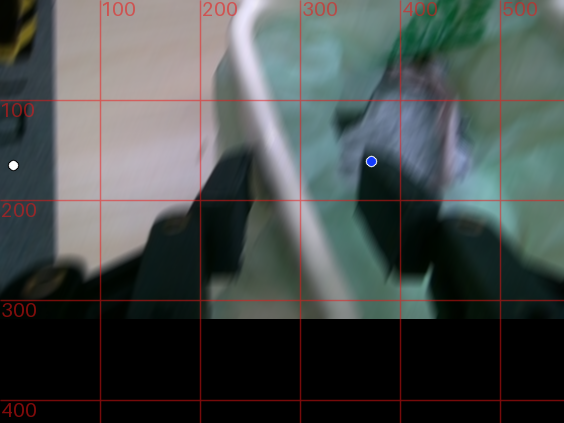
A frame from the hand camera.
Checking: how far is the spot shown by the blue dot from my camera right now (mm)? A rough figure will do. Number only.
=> 89
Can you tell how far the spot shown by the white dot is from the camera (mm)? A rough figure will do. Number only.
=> 839
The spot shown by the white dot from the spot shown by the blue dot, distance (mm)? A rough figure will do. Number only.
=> 1105
